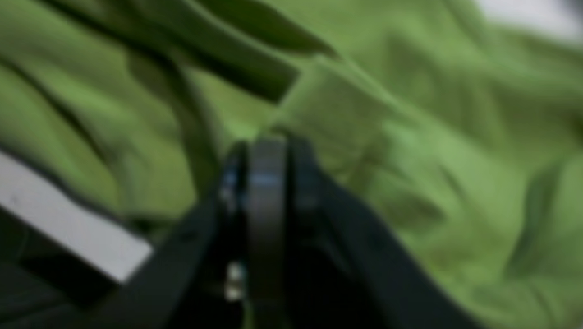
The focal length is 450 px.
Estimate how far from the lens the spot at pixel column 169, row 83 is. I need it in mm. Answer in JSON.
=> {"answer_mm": 192}
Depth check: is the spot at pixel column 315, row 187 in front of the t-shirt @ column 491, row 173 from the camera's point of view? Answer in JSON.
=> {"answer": true}
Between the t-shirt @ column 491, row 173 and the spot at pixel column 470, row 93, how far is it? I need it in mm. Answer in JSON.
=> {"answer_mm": 29}
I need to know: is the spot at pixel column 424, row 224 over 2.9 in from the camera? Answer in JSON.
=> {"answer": true}
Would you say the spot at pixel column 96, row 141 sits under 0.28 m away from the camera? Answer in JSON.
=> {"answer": true}
